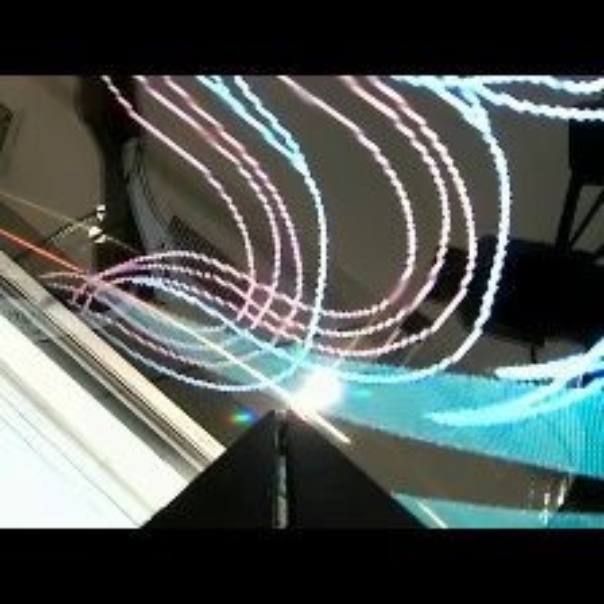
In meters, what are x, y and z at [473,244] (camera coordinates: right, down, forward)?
(0.084, -0.036, 0.245)

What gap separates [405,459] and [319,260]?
101 mm

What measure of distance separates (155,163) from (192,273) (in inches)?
2.23

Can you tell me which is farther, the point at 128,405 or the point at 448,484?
the point at 128,405

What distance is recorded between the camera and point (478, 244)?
24.4cm

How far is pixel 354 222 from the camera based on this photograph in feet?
0.870

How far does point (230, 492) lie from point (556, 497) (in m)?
0.198

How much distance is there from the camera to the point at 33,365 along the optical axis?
0.366m

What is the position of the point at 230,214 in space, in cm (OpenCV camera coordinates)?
(-1.5, -5.7, 29.2)

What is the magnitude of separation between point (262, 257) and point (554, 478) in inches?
6.23

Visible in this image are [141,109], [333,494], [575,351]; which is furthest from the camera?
[141,109]

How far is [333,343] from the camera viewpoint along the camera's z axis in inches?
11.26

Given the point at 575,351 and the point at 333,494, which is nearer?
the point at 333,494

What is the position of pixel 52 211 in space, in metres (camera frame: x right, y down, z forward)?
(-0.115, -0.068, 0.339)

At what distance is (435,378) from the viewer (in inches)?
10.57

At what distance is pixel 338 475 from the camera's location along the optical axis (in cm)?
12.3

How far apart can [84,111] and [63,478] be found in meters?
0.207

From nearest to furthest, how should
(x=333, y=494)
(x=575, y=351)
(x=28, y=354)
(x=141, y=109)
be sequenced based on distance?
(x=333, y=494)
(x=575, y=351)
(x=141, y=109)
(x=28, y=354)

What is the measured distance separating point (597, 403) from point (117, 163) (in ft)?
0.797

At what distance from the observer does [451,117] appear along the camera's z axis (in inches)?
9.28

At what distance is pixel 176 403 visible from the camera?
1.104 feet

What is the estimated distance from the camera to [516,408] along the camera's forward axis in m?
0.257
